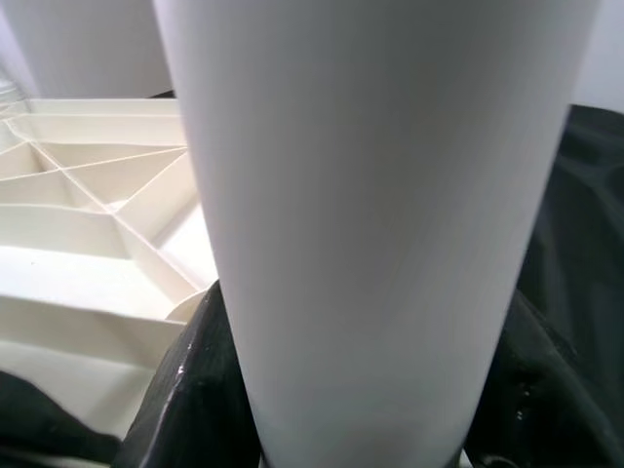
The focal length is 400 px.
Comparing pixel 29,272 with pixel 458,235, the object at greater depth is pixel 29,272.
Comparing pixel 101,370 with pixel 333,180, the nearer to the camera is pixel 333,180.
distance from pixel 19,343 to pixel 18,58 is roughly 0.461 m
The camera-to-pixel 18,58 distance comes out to 0.498 m.
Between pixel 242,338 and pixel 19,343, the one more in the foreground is pixel 242,338.
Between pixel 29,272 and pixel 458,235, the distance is 0.277 m.
